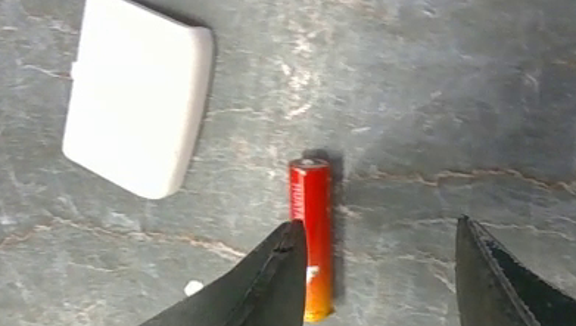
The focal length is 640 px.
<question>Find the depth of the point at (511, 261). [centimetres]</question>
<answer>about 11.0 cm</answer>
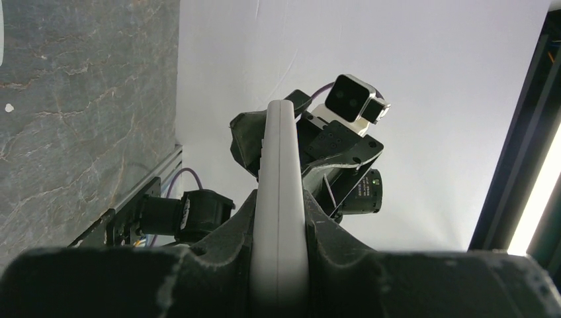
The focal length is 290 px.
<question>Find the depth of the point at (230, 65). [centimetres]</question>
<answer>about 71.1 cm</answer>
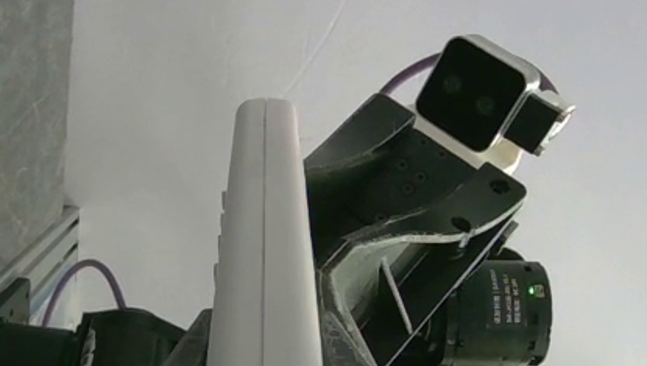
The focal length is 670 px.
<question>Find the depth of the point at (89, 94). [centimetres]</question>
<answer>about 73.2 cm</answer>
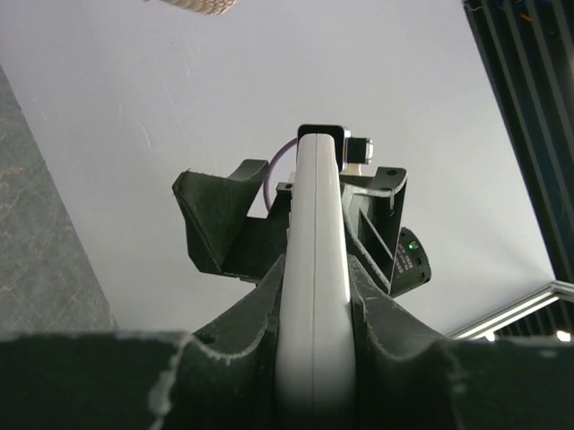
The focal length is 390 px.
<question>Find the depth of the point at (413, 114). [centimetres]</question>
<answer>about 84.8 cm</answer>
